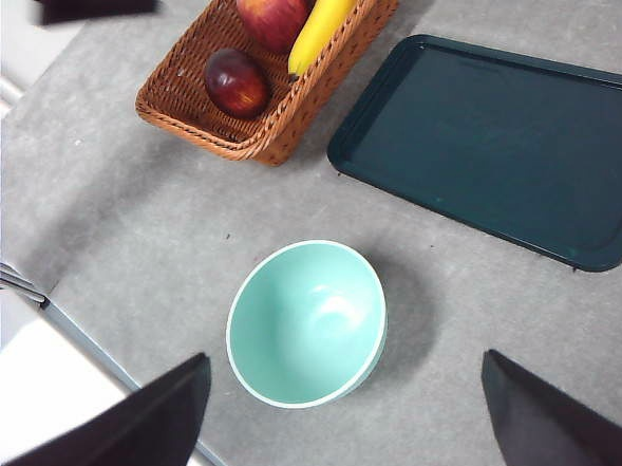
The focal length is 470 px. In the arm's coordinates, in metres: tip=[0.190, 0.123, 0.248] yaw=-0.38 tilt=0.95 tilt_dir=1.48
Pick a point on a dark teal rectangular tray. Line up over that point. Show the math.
Dark teal rectangular tray: pixel (507, 148)
Going straight down, the gripper lands at: (476, 463)
Gap right in the picture ~ 0.057 m
Gap up in the picture ~ 0.232 m
Picture right, in the arm's axes = (cos(yaw), sin(yaw)) = (cos(-0.38), sin(-0.38)) = (0.929, -0.371)
Picture up, in the arm's axes = (-sin(yaw), cos(yaw)) = (0.371, 0.929)
Move = gap right * picture right + gap up * picture up = 0.057 * (0.929, -0.371) + 0.232 * (0.371, 0.929) = (0.139, 0.194) m
New position = tip + move = (0.190, 0.123) + (0.139, 0.194) = (0.329, 0.317) m
Length of the move = sqrt(0.139**2 + 0.194**2) = 0.239 m
Already lined up (within 0.02 m)? 0.239 >= 0.02, so no
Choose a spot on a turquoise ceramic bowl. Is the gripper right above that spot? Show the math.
Turquoise ceramic bowl: pixel (307, 322)
Going straight down, the gripper lands at: (476, 463)
Gap right in the picture ~ -0.119 m
Gap up in the picture ~ 0.109 m
Picture right, in the arm's axes = (cos(yaw), sin(yaw)) = (cos(-0.38), sin(-0.38)) = (0.929, -0.371)
Picture up, in the arm's axes = (-sin(yaw), cos(yaw)) = (0.371, 0.929)
Move = gap right * picture right + gap up * picture up = -0.119 * (0.929, -0.371) + 0.109 * (0.371, 0.929) = (-0.070, 0.145) m
New position = tip + move = (0.190, 0.123) + (-0.070, 0.145) = (0.120, 0.268) m
Length of the move = sqrt((-0.070)**2 + 0.145**2) = 0.161 m
Lined up (within 0.02 m)? 0.161 >= 0.02, so no
